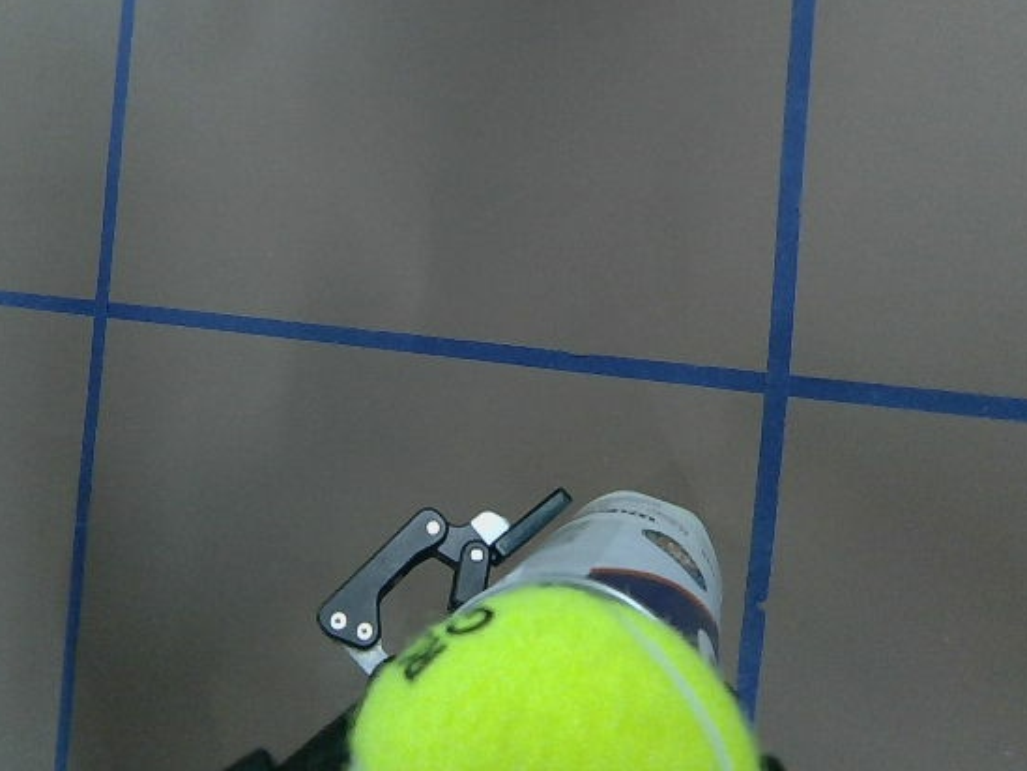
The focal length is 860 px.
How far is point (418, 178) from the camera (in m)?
0.47
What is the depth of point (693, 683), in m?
0.14
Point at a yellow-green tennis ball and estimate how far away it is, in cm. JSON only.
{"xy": [541, 678], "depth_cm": 13.4}
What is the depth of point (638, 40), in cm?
42.6
